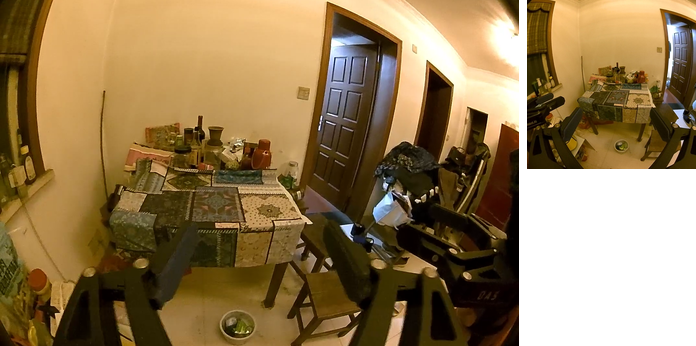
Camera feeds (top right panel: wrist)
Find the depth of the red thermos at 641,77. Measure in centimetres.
91.6 centimetres.
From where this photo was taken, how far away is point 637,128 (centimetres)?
112.8 centimetres.
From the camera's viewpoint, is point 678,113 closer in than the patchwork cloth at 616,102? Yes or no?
No.
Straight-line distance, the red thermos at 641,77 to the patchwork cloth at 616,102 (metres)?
0.450 metres.
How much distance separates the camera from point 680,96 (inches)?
55.6 inches.
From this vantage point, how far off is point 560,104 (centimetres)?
12.5 centimetres.
